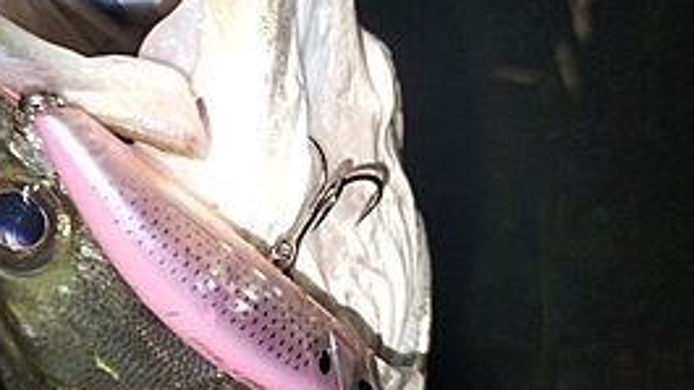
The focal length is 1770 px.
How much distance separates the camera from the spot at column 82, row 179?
Around 332 mm

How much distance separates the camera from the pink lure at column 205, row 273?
Around 334 mm

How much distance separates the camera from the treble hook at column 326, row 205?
Around 360 mm

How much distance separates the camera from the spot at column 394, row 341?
Around 394 mm

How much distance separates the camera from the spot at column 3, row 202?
Around 358 mm

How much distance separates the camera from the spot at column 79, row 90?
Around 331 mm

